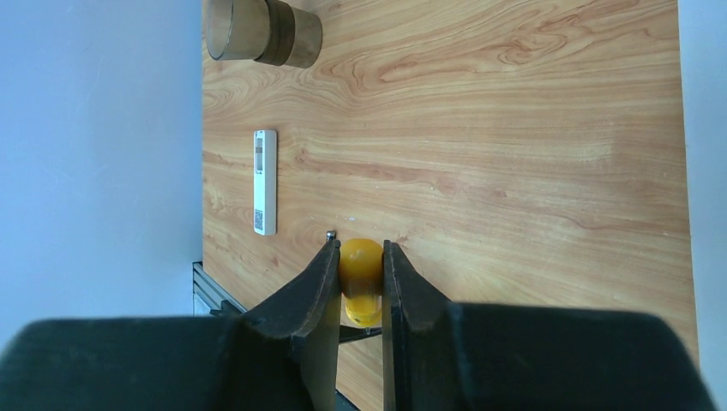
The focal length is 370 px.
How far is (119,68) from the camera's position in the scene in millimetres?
710

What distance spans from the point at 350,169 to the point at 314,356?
342 millimetres

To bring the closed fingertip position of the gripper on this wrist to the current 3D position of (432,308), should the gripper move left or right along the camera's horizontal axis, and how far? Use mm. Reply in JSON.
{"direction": "right", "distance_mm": 21}

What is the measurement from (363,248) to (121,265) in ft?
2.704

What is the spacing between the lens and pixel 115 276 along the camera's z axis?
0.766m

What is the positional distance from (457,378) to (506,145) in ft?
0.835

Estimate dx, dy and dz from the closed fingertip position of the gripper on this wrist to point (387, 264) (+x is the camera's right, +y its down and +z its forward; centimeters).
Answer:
(1.4, 0.1, -3.6)

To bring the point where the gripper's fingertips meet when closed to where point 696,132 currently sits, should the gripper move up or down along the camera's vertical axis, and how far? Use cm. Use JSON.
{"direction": "up", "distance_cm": 5.3}

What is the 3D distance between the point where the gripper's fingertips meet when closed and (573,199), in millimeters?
162

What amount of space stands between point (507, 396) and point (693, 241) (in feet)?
0.718

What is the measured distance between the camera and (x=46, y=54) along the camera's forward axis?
2.107ft

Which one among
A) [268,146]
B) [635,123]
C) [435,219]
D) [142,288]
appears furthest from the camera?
[142,288]

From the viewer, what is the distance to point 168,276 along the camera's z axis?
835 millimetres

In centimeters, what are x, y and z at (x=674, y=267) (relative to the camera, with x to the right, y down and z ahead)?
(16.6, 3.4, 19.2)

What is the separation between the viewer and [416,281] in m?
0.096

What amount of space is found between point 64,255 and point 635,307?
0.884m

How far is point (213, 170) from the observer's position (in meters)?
0.734

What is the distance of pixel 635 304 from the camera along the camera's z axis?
0.206m

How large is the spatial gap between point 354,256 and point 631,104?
0.186 m

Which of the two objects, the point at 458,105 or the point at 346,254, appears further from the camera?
the point at 458,105

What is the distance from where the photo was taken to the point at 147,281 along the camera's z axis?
2.653ft

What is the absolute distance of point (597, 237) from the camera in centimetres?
21.9

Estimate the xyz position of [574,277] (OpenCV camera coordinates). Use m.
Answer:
(0.135, 0.047, 0.230)

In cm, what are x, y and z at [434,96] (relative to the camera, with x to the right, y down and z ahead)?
(6.2, -9.0, 30.7)

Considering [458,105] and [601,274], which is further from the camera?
[458,105]

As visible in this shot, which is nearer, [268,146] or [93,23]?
[268,146]

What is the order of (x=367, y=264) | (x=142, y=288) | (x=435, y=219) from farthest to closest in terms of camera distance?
1. (x=142, y=288)
2. (x=435, y=219)
3. (x=367, y=264)
